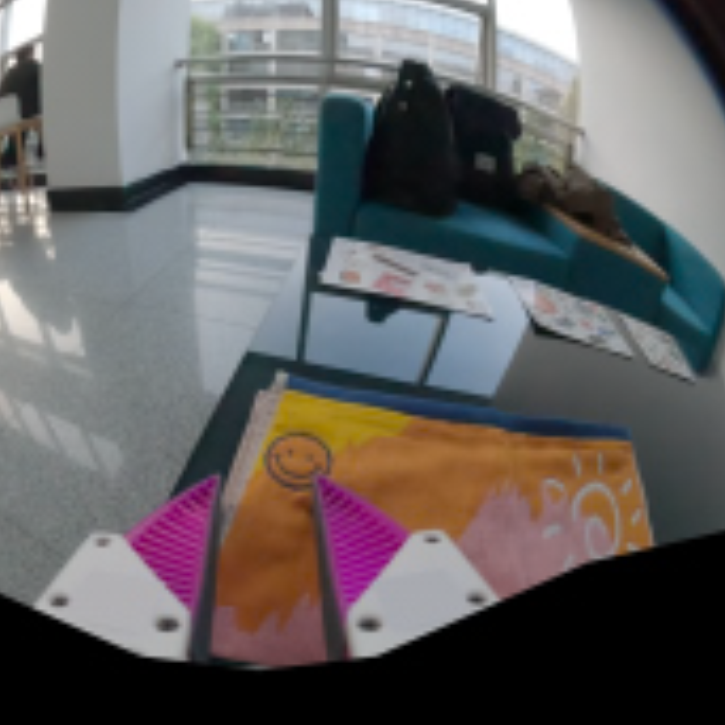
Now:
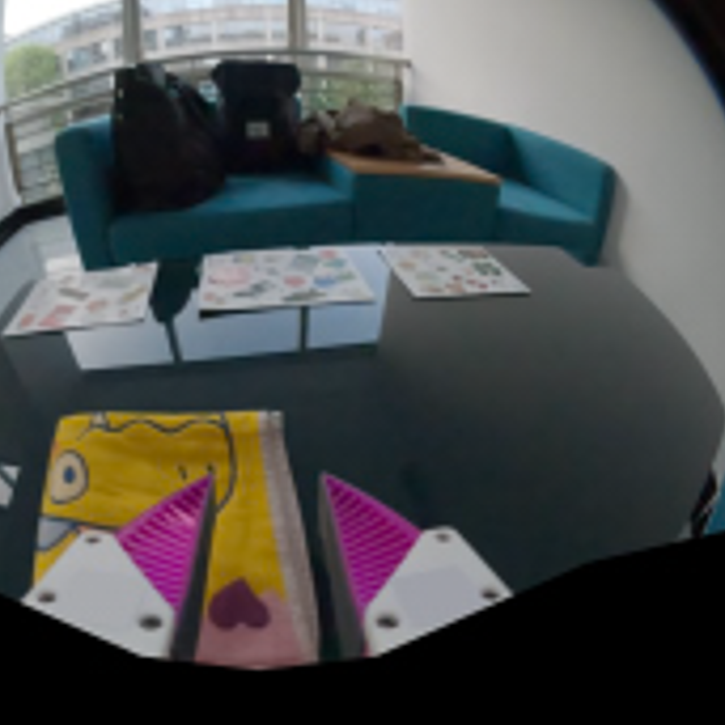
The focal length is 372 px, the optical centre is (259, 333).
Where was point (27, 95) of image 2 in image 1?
[212, 57]
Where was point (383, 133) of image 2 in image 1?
[598, 206]
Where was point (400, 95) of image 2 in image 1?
[570, 160]
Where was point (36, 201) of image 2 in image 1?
[202, 163]
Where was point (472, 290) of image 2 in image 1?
[671, 369]
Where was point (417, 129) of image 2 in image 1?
[600, 204]
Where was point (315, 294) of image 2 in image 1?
[602, 341]
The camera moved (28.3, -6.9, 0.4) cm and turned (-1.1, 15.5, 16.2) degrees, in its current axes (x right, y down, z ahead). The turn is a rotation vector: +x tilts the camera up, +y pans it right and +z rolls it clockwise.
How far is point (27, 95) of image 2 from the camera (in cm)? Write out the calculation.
Match in image 1: (212, 57)
Lens distortion: too large to triangulate
Depth by eye ≈ 202.3 cm
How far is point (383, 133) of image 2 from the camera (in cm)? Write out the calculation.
Match in image 1: (598, 206)
Lens distortion: too large to triangulate
Depth by eye ≈ 83.6 cm
